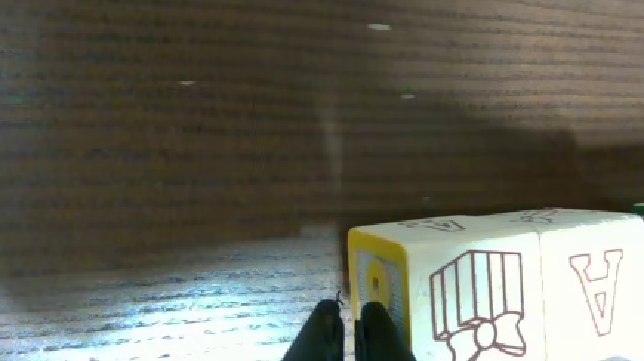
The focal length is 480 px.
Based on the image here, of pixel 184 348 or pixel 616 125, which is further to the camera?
pixel 616 125

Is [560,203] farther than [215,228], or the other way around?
[560,203]

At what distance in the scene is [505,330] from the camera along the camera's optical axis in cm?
10.0

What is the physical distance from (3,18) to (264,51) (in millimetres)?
48

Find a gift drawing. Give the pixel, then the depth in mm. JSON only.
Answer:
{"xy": [474, 305], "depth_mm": 98}

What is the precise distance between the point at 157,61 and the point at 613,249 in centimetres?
11.0

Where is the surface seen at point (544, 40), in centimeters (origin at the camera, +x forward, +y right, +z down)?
(12.4, 6.0, -3.8)

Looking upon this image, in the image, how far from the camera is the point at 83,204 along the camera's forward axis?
4.00 inches

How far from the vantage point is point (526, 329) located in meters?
0.102

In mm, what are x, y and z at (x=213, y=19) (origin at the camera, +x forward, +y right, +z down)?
(100, -22, -34)

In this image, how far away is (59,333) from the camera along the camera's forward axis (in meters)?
0.106

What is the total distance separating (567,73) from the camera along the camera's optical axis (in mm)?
128

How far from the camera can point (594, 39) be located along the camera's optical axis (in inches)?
5.05

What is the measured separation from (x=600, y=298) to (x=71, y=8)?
0.128m

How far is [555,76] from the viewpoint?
12.7 centimetres

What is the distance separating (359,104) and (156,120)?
4.5cm

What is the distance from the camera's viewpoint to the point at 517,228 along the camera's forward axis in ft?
0.347

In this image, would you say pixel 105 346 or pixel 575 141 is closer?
pixel 105 346
